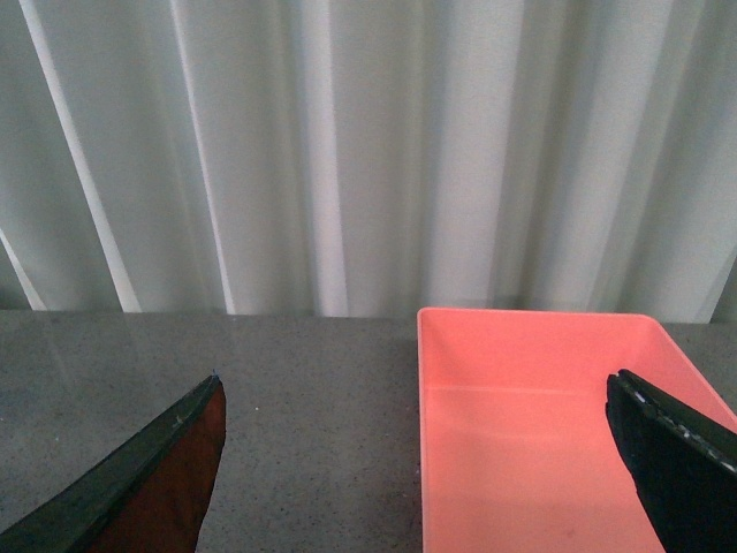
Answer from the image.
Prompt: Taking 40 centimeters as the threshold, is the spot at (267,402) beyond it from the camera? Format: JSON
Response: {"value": true}

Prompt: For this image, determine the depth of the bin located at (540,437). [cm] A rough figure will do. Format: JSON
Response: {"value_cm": 46}

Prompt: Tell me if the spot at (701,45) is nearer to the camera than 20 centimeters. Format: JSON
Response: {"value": false}

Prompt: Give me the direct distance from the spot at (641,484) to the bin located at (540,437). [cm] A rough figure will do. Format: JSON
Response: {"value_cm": 40}

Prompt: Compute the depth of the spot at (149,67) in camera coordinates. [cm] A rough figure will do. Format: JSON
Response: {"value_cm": 54}

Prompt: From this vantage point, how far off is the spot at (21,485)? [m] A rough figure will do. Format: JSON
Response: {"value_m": 0.42}

